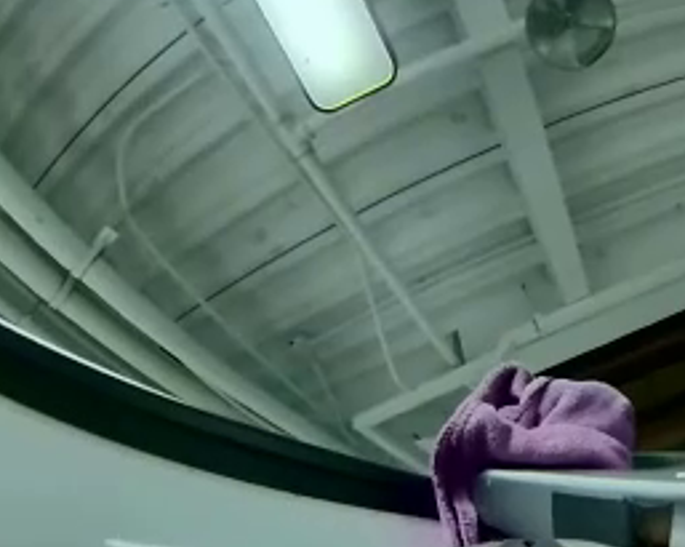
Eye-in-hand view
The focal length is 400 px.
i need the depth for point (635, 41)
0.96 metres
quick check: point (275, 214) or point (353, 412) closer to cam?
point (275, 214)
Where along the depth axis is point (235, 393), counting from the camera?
1.44 metres
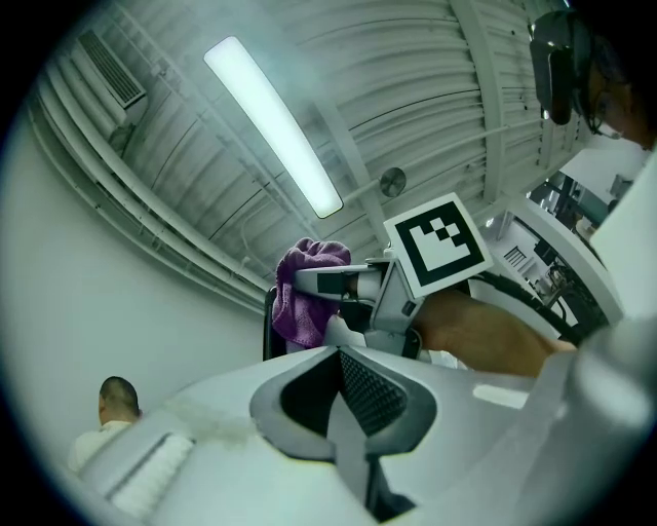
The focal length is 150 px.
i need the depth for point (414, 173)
1.25 metres
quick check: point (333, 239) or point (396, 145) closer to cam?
point (396, 145)
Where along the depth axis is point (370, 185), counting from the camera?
1.03 metres
